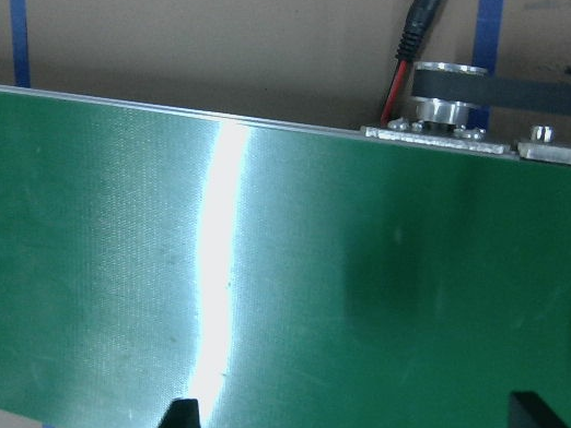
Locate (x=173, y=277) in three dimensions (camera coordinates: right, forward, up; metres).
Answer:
(-0.045, 0.206, -0.026)

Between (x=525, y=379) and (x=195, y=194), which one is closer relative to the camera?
(x=525, y=379)

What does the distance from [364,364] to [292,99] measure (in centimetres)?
12.8

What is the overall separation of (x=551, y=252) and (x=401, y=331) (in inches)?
2.26

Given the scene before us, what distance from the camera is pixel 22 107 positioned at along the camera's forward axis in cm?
21.4

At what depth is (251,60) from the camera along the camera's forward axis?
247 mm

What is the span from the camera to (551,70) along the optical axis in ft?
0.677

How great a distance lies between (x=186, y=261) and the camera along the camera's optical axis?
8.00 inches

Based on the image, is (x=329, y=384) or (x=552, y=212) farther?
(x=329, y=384)

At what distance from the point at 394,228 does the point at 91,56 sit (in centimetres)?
19.3

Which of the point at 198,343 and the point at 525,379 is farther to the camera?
the point at 198,343

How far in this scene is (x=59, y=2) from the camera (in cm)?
27.2

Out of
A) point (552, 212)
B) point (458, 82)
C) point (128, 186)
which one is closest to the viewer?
point (552, 212)

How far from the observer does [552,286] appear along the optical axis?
161 millimetres

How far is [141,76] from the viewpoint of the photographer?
0.266 meters

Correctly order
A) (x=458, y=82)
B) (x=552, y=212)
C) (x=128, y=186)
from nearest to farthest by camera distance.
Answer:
(x=552, y=212) → (x=458, y=82) → (x=128, y=186)

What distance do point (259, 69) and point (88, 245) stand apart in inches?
4.43

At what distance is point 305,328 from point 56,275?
0.113m

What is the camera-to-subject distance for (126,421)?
226 mm

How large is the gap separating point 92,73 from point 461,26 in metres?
0.188

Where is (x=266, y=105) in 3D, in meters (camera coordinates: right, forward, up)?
(-0.009, 0.249, 0.053)

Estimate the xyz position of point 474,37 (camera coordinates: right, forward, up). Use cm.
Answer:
(8.1, 21.3, 7.6)

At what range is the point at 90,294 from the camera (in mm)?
220
